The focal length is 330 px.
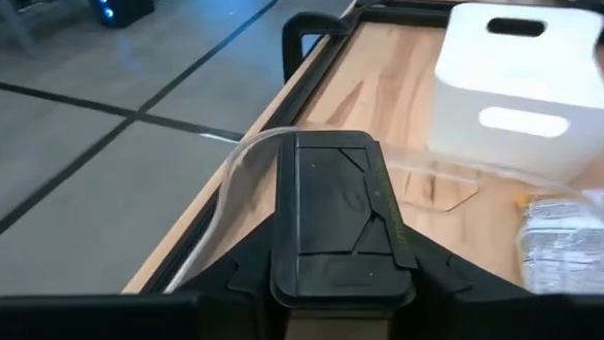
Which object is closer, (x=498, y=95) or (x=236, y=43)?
(x=498, y=95)

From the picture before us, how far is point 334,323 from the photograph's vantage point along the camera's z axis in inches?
2.74

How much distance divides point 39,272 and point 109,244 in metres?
0.255

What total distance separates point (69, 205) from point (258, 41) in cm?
174.4

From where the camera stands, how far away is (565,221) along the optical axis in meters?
0.208

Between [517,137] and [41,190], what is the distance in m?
1.891

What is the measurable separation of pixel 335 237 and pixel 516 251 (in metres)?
0.224

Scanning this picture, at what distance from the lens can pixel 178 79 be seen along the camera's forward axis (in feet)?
7.292

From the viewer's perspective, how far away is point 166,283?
218 millimetres

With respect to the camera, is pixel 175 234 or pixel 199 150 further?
pixel 199 150

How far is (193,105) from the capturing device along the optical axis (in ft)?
6.488

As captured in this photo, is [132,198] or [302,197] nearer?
[302,197]

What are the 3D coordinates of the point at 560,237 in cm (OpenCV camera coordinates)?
(15.7, 4.1, 20.2)

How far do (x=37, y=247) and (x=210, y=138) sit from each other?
0.862 m

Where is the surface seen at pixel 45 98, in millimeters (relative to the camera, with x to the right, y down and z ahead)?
(-1669, -466, 2133)

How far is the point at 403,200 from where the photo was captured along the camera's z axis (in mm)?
281

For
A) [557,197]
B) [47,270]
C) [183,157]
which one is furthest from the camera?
[183,157]

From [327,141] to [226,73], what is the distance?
2.295 meters

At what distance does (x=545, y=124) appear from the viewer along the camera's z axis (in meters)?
0.254

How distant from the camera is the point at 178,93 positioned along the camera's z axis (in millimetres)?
2087

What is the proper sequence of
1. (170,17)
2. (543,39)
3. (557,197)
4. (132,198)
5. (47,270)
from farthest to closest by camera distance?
(170,17)
(132,198)
(47,270)
(543,39)
(557,197)

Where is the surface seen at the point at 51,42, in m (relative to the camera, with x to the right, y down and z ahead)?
(-2.109, -1.071, 2.760)

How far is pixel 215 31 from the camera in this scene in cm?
277.3
